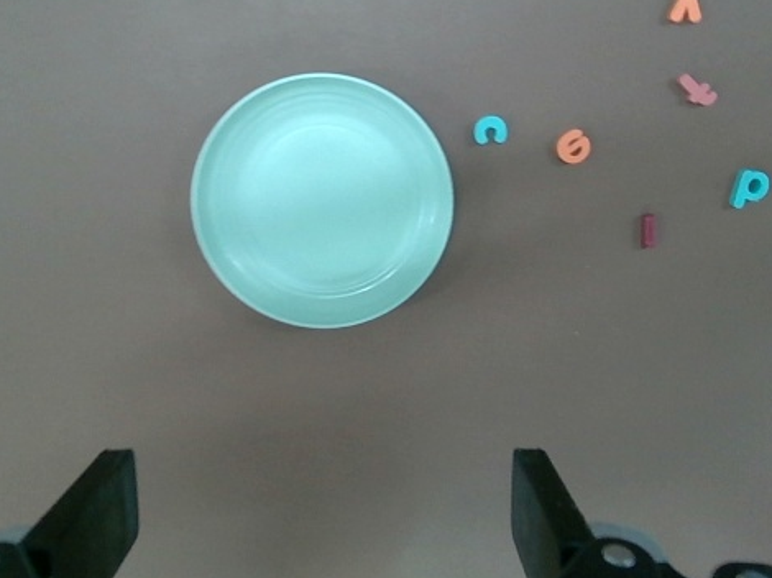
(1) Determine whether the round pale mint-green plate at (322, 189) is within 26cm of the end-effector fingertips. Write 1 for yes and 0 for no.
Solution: 0
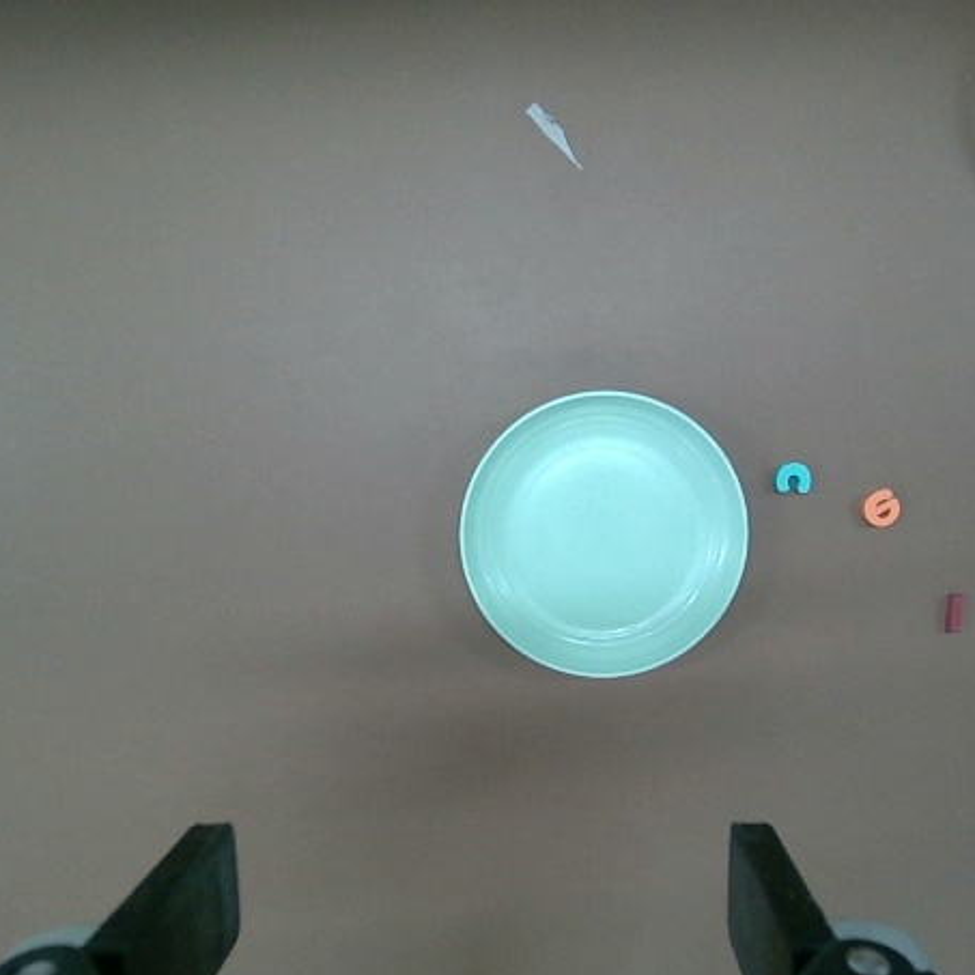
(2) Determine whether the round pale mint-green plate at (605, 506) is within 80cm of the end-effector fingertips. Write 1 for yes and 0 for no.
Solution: 1
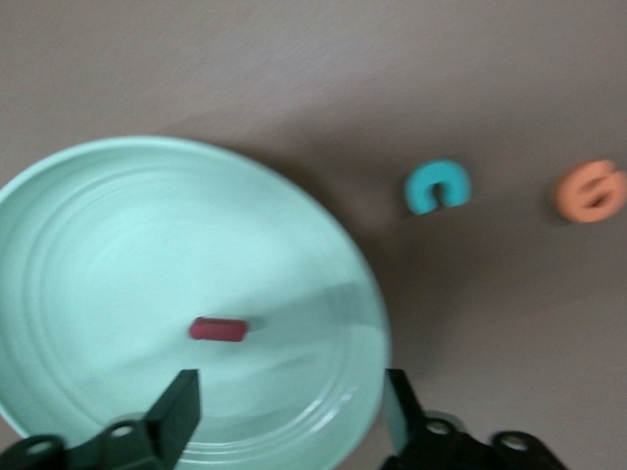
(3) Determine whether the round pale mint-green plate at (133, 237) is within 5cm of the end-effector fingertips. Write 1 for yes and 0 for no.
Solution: 0
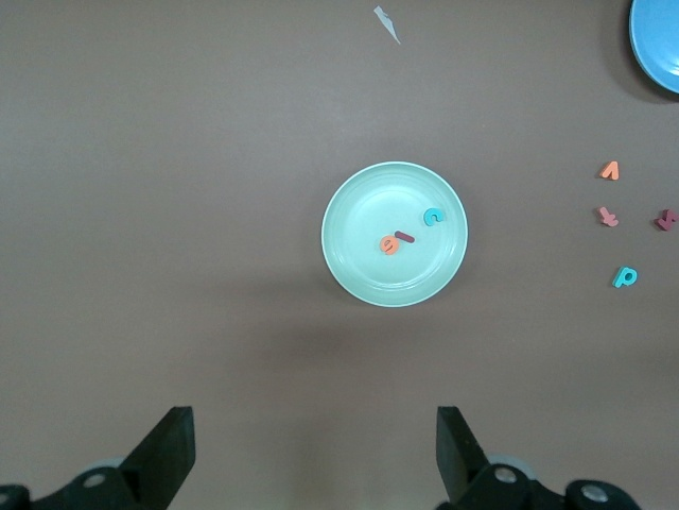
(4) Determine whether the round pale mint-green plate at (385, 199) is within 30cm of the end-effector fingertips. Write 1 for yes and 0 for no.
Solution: 0
